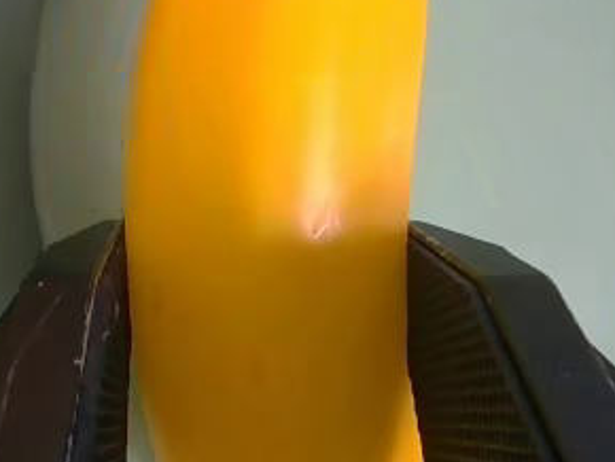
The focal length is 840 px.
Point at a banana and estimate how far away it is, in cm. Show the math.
Position in the image: (280, 62)
Endpoints: (128, 240), (406, 229)
Size in pixels = √((406 - 128)² + (240 - 229)²) = 278 px
Real size ≈ 3.2 cm
Distance = focal length × real size / size in pixels = 840 × 3.2 / 278 = 9.7 cm
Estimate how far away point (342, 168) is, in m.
0.089
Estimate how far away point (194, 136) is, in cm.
9.0
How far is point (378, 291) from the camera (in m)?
0.091
